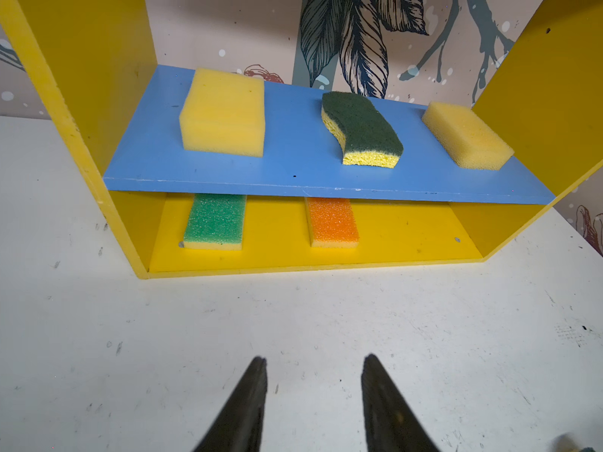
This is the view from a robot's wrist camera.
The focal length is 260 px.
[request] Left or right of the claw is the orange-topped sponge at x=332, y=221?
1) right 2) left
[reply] 1
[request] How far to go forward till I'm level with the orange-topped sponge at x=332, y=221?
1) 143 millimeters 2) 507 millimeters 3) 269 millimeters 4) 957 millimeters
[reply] 3
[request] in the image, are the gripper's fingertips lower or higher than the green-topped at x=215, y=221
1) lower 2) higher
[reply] 1
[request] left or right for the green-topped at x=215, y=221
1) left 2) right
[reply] 1
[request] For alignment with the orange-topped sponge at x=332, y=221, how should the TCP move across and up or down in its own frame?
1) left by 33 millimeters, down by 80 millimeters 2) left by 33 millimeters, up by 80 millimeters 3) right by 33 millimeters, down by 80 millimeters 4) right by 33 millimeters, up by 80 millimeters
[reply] 3
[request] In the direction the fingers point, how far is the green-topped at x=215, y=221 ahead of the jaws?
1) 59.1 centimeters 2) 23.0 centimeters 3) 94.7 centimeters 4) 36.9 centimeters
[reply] 2
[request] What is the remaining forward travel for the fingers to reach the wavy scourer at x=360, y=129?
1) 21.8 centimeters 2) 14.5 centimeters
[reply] 1
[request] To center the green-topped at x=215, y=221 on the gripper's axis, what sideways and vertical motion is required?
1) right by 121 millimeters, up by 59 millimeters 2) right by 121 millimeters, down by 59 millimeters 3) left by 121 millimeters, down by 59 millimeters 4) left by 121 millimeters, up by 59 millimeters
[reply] 3
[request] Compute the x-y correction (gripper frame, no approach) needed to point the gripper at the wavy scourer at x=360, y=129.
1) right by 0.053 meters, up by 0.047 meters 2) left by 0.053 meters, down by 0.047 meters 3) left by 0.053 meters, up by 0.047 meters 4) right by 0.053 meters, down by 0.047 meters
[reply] 1
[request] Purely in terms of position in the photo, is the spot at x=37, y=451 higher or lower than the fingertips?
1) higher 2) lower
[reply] 2
